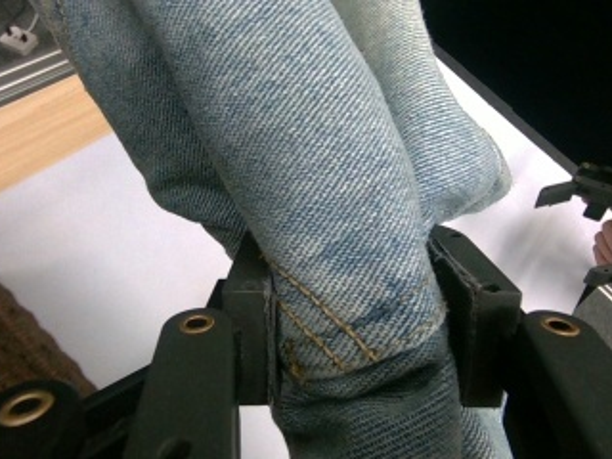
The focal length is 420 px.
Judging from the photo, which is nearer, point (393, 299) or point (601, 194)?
point (393, 299)

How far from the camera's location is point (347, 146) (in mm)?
72

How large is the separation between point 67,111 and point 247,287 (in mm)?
461

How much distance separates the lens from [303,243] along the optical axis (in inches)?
2.91

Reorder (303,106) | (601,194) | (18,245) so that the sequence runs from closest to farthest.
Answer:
(303,106), (18,245), (601,194)

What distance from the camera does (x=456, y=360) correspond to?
8.0 cm

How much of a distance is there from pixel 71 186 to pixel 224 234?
0.352 m

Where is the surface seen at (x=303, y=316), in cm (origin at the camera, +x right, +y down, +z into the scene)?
(0.0, 1.6, 7.6)

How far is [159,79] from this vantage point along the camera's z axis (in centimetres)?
8.5

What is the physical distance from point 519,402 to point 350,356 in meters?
0.029

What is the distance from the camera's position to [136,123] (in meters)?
0.090

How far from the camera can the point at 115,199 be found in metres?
0.395

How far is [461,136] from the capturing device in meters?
0.097

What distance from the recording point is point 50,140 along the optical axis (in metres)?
0.425

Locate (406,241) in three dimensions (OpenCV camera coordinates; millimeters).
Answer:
(18, 2, 74)

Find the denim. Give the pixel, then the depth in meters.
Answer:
(341, 173), 0.071 meters

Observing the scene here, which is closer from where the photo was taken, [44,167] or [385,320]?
[385,320]

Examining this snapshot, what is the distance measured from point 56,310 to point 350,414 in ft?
1.124
